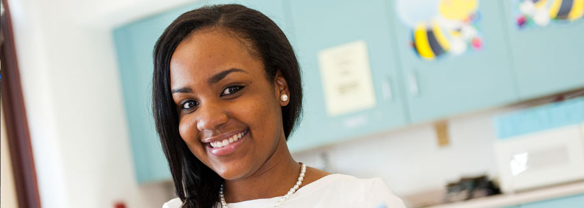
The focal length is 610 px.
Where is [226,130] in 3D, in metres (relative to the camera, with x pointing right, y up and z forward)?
(-0.09, -0.04, 0.87)

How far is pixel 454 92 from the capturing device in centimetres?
248

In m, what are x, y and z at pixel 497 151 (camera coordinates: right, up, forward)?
(0.79, -0.18, 2.33)

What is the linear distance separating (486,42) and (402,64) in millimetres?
347

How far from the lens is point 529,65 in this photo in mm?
2359

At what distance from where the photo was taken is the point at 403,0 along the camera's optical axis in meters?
2.55

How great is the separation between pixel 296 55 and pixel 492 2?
1605mm

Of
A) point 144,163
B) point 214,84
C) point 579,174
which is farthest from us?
point 144,163

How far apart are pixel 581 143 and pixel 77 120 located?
2.17m

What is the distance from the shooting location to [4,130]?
2768mm

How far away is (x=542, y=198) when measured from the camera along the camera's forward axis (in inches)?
86.4

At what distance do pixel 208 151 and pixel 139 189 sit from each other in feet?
7.83

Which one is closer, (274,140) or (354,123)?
(274,140)

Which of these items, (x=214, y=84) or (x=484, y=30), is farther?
(x=484, y=30)

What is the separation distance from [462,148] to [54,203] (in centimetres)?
188

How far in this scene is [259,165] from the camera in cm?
89

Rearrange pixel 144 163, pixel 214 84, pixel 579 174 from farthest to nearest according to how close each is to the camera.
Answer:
pixel 144 163 > pixel 579 174 > pixel 214 84

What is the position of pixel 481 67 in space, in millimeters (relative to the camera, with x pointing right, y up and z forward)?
(759, 145, 2434)

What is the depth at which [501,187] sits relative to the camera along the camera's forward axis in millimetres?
2361

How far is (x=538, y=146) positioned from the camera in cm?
226

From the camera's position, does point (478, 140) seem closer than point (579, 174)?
No

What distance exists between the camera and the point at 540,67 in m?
2.34

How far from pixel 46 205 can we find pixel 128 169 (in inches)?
17.4
